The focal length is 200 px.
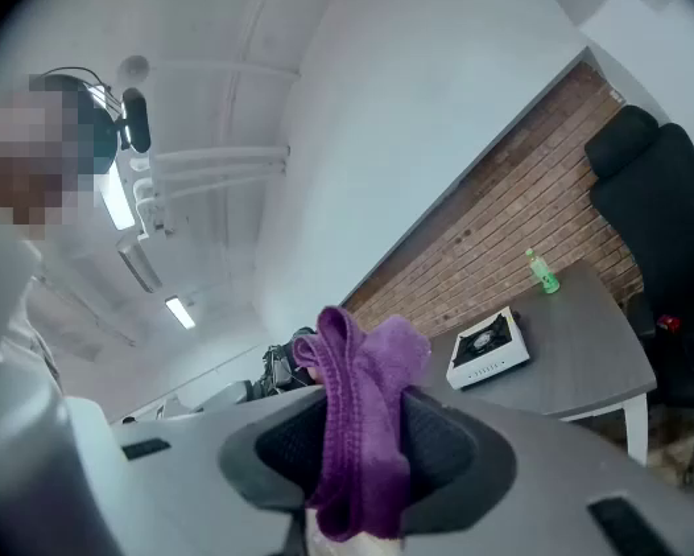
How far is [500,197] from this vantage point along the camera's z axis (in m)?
0.800

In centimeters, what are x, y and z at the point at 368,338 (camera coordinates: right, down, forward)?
(1.2, 3.3, 10.4)

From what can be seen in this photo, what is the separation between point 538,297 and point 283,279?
2727 mm

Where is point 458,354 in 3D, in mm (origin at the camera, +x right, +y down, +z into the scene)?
(411, 283, 639)

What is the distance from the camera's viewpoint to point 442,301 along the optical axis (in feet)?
4.054

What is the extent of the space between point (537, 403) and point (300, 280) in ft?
7.638

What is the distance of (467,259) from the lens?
3.392 feet

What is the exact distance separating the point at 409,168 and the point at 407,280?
2.498 ft

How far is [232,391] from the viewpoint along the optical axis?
0.539 ft

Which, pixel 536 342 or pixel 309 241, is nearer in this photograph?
pixel 536 342

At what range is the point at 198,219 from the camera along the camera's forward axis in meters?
2.151

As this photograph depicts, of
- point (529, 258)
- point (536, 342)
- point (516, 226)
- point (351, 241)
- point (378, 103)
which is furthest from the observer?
point (351, 241)

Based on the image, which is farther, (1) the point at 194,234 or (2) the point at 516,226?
(1) the point at 194,234

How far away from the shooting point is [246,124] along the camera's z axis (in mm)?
1553

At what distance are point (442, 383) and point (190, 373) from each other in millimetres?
4827

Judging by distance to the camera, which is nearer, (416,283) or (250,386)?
(250,386)

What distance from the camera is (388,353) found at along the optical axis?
9.6 cm

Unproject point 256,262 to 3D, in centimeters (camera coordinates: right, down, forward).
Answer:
(-159.1, -28.6, 338.7)

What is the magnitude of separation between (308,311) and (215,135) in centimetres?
214.7

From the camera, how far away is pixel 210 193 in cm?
197.8

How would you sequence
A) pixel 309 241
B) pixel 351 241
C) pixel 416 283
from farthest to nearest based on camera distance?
pixel 309 241 > pixel 351 241 > pixel 416 283

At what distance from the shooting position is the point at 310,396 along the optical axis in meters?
0.085

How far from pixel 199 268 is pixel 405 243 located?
120.47 inches
